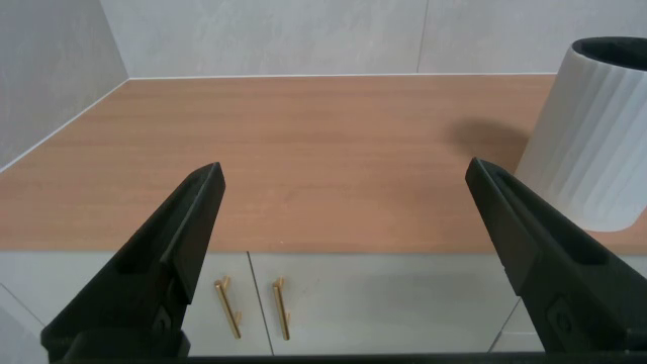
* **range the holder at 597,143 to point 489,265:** 19 cm
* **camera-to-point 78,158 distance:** 57 cm
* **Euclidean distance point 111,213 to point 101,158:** 18 cm
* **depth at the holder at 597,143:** 35 cm
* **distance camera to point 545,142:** 40 cm
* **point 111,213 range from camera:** 45 cm
